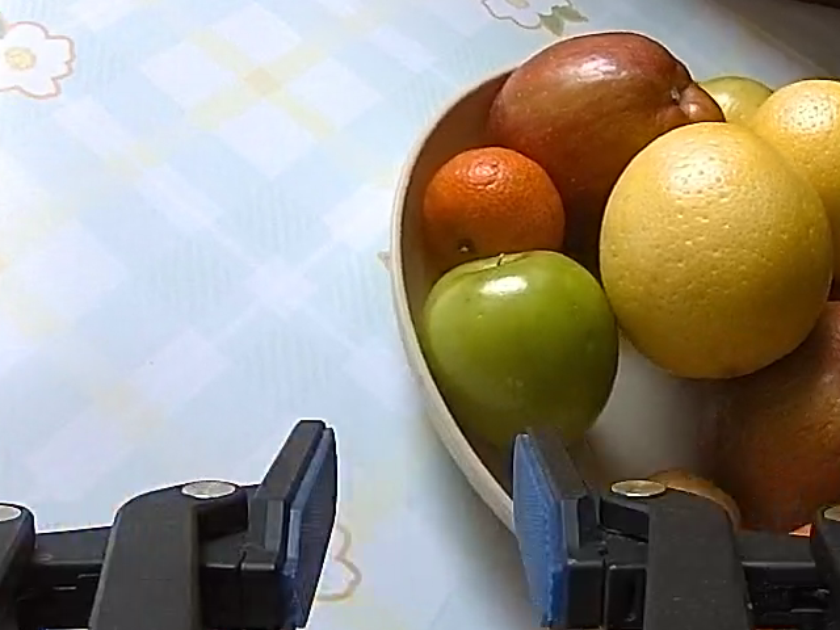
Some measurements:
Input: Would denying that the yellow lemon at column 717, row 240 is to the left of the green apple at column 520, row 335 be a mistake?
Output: no
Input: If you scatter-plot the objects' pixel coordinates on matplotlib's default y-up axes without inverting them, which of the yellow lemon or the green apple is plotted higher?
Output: the green apple
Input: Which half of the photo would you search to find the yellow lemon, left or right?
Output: right
